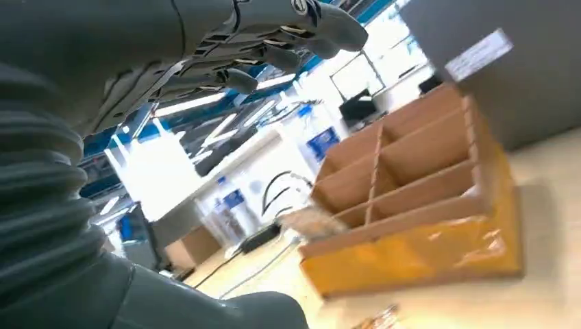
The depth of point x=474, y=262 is 23.3 cm.
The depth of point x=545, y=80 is 35.2 cm.
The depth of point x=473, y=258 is 23.3 cm.
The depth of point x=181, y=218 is 124.1 cm.
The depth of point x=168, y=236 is 125.9 cm.
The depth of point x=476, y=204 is 21.8 cm.
